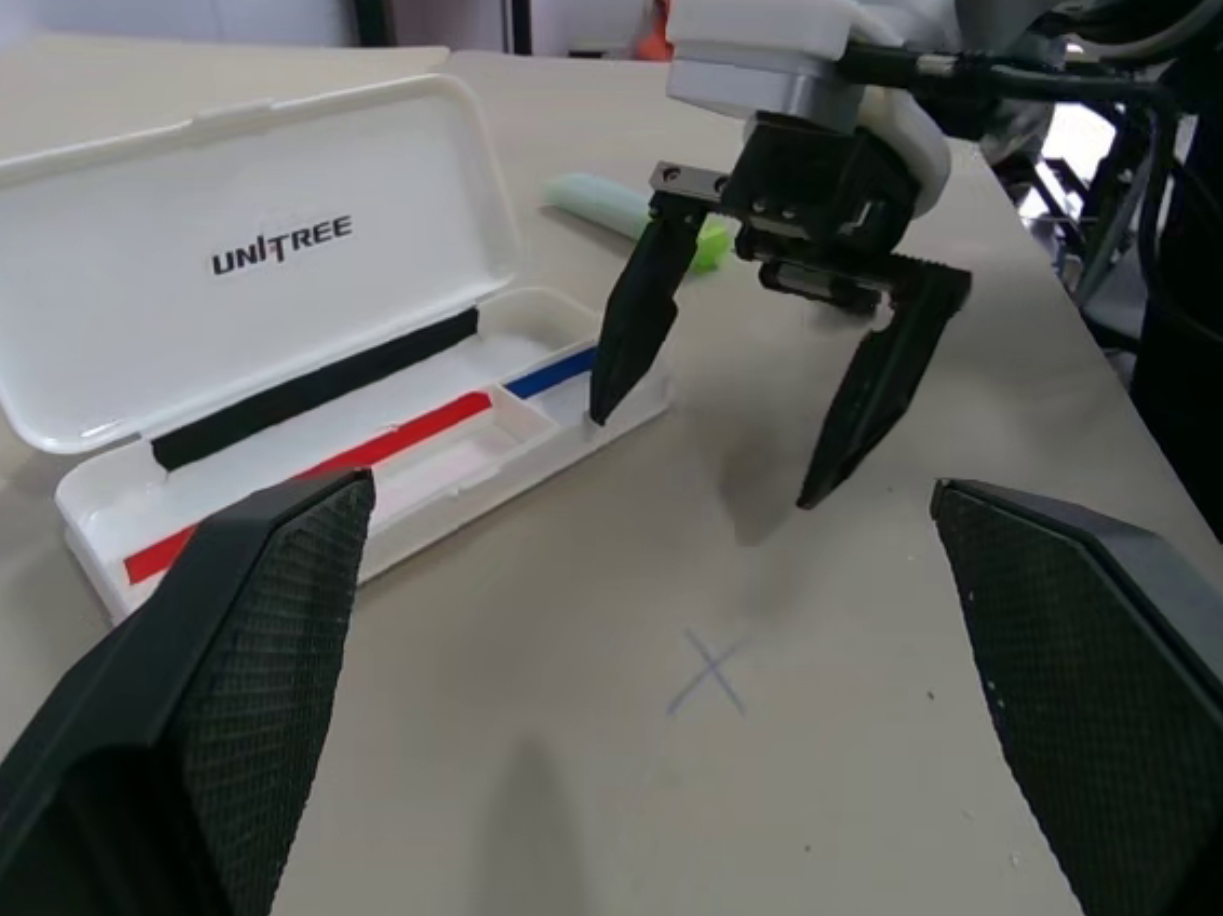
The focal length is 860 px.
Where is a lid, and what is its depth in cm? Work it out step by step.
Position in the image: (143, 281)
Edge pixels: (188, 122), (253, 391)
Size in pixels = √((253 − 188)² + (391 − 122)²) = 277 px
Real size ≈ 8.1 cm
Distance = focal length × real size / size in pixels = 860 × 8.1 / 277 = 25.1 cm
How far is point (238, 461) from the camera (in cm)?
26.6
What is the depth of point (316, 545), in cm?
8.3
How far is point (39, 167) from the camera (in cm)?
21.9
